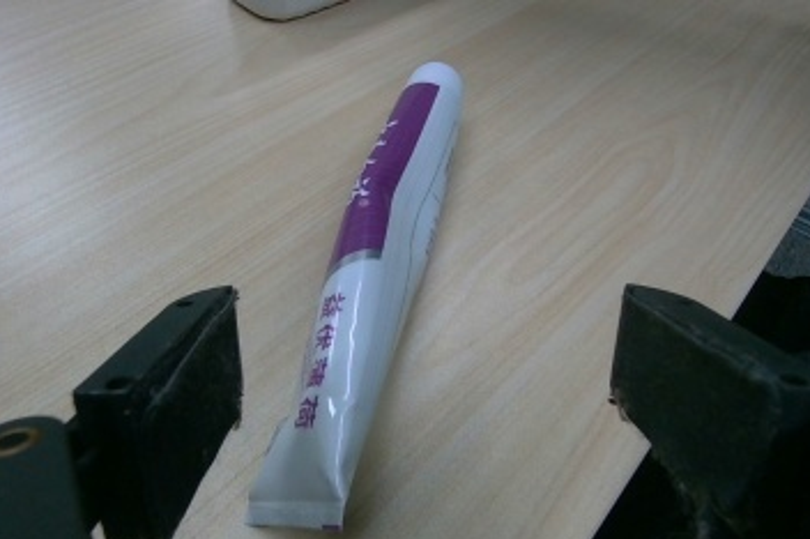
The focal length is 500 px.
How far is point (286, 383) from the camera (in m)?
0.16
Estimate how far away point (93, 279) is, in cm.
17.8
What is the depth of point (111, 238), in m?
0.19
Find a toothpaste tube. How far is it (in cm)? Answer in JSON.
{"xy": [297, 494], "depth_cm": 11.8}
